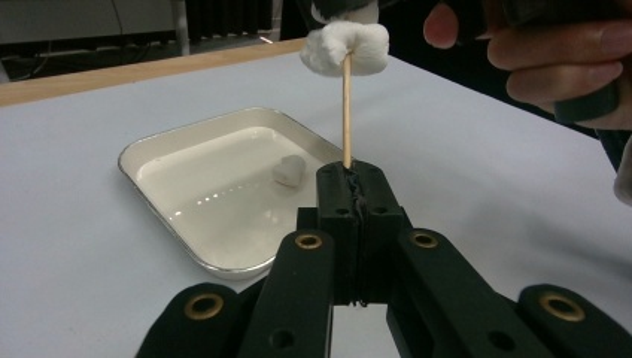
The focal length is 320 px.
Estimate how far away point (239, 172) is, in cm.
26.1
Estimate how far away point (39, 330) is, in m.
0.152
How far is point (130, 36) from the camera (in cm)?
178.2
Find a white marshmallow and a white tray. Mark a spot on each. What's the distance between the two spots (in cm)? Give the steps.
White marshmallow: pixel (288, 170), depth ≈ 27.0 cm
White tray: pixel (198, 167), depth ≈ 25.8 cm
Gap in the image plane ≈ 7.1 cm
Depth gap = 27.0 - 25.8 = 1.2 cm
Distance = sqrt(gap in the image plane^2 + depth gap^2) = sqrt(7.1^2 + 1.2^2) = 7.2 cm
